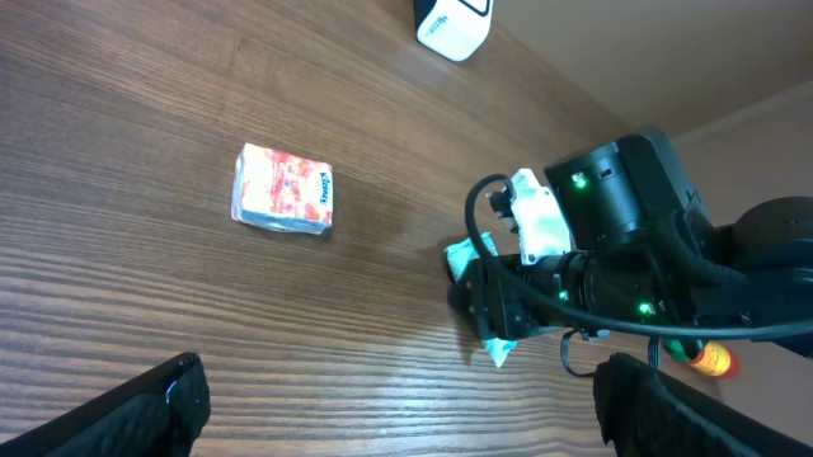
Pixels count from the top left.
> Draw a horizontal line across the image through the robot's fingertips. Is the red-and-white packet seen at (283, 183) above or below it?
above
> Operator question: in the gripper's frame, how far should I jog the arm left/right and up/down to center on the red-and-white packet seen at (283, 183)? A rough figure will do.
left: 9 cm, then down: 3 cm
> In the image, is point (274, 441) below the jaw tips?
yes
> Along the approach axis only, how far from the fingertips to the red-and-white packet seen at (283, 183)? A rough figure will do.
22 cm
